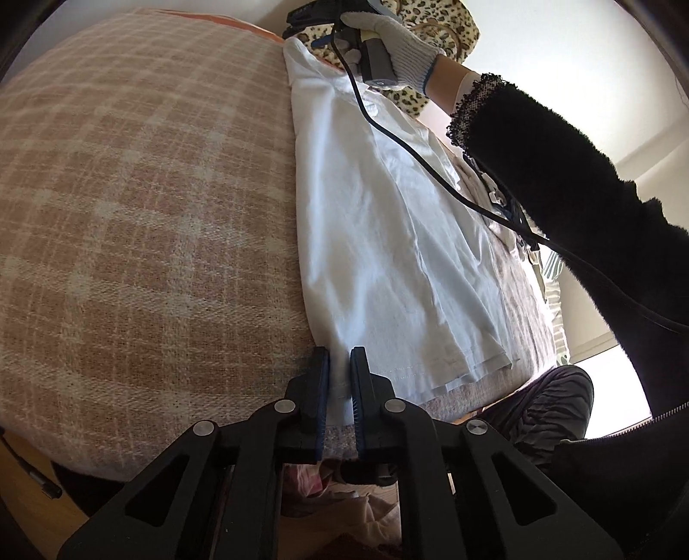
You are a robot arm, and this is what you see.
Quick check: how far is the surface at (224, 124) from the white shirt at (387, 241)? Answer in a sentence. Answer: The distance separating the surface at (224, 124) and the white shirt at (387, 241) is roughly 14.9 centimeters.
Checking: how far is the surface at (547, 368) from my camera right now? Answer in a sentence. Answer: The distance between the lens and the surface at (547, 368) is 44.5 centimeters.
Tell me the distance between the camera and the plaid blanket at (150, 216). Answer in a sentence. Answer: The distance between the lens and the plaid blanket at (150, 216) is 10.0 centimeters.
